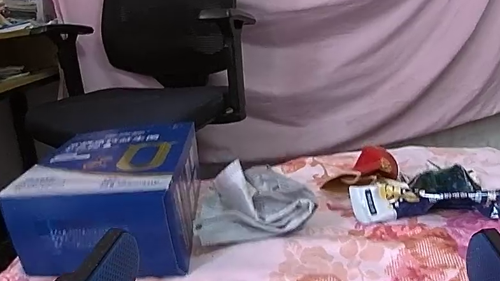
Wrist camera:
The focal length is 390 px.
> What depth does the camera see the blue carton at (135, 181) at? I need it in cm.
25.9 cm
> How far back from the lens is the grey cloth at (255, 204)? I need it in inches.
12.5 in
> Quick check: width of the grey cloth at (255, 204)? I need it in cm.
6.0 cm
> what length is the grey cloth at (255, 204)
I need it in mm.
97 mm
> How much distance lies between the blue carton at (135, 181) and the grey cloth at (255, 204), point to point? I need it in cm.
10.3 cm
